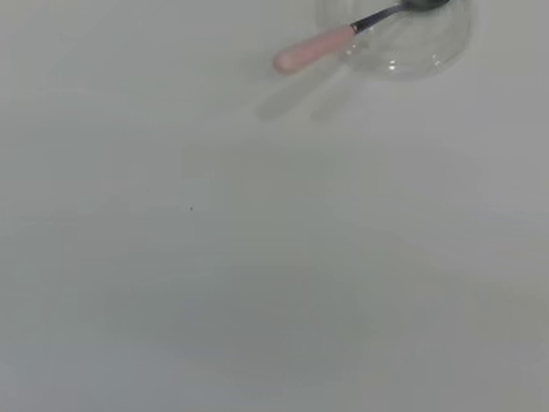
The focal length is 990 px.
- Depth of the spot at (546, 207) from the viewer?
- Roughly 53.7 cm from the viewpoint.
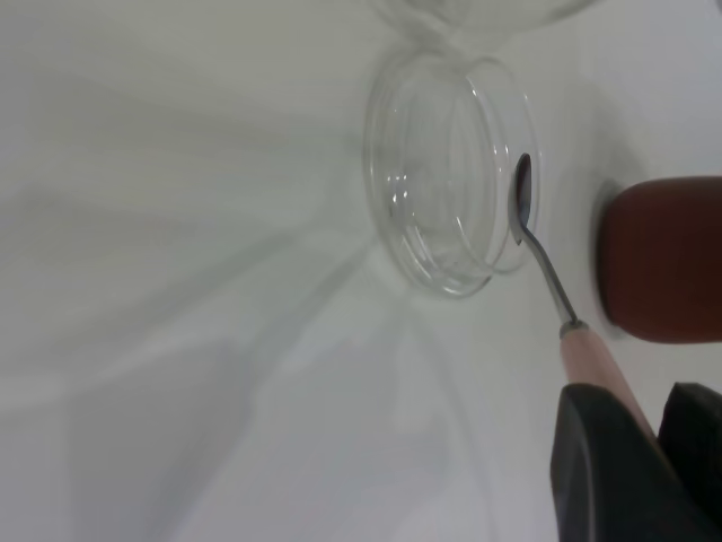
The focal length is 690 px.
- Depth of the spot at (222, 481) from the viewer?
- Roughly 17.4 cm from the viewpoint.
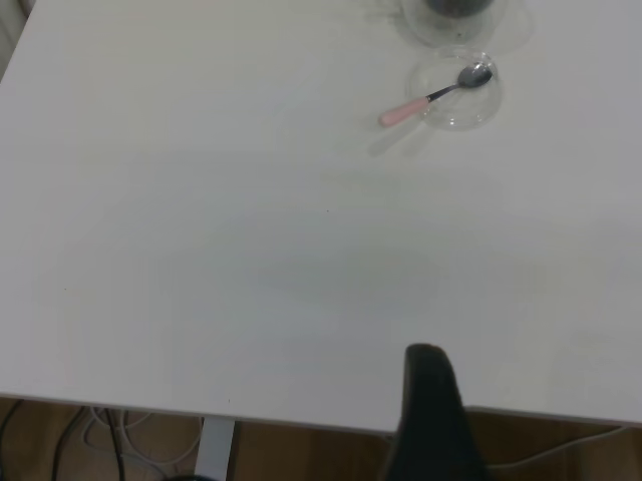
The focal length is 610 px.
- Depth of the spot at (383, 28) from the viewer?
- Roughly 61.1 cm from the viewpoint.
